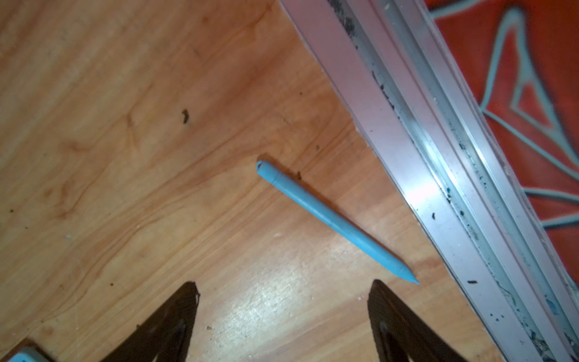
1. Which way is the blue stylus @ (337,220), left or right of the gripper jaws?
right
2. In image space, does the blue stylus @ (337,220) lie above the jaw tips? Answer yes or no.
yes
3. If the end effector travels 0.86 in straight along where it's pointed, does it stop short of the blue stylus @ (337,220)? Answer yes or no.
yes
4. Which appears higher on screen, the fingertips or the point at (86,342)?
the fingertips
